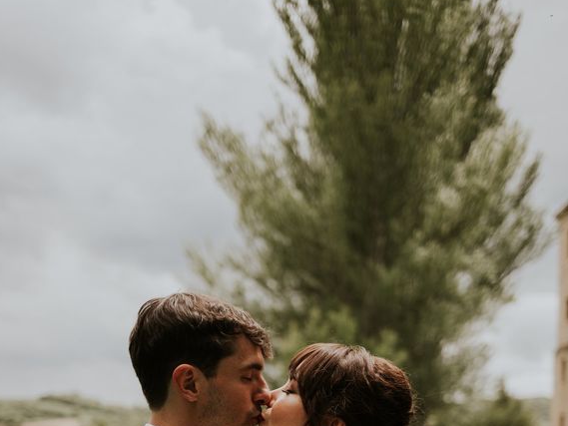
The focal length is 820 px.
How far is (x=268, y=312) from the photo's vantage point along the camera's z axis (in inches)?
558

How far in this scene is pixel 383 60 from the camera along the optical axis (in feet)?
45.1

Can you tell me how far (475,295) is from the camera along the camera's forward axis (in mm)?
13484

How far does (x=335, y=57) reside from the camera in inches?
546

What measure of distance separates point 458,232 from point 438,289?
1174mm

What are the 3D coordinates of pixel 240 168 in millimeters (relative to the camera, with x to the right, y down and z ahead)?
(-801, -819, 15015)

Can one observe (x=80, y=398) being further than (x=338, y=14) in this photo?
Yes

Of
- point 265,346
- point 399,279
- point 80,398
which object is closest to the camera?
point 265,346

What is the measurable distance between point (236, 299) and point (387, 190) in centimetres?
330

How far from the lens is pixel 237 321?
2.70 m

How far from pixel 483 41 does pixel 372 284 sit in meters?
4.66

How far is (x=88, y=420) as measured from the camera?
1898 cm

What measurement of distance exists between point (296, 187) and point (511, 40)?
4.50m

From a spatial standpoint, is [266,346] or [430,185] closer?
[266,346]

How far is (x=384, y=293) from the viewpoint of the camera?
12932mm

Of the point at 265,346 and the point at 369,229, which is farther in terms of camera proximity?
the point at 369,229

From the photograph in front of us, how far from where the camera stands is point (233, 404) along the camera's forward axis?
267 centimetres

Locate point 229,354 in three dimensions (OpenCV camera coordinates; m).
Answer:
(-0.18, 0.46, 2.68)

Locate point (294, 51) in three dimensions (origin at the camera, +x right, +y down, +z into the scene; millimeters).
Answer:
(192, -2835, 14436)

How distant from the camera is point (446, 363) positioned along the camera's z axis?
45.2ft

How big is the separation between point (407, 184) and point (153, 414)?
450 inches

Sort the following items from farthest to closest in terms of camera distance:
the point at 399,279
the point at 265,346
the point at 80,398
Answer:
the point at 80,398 → the point at 399,279 → the point at 265,346

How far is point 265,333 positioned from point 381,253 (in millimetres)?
11061
